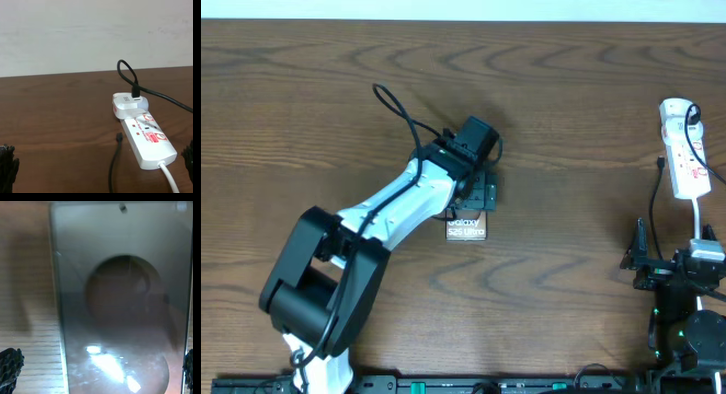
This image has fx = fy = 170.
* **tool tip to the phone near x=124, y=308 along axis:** 2.6 cm
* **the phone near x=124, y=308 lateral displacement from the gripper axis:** 1.4 cm to the right
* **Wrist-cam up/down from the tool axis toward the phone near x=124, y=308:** Up
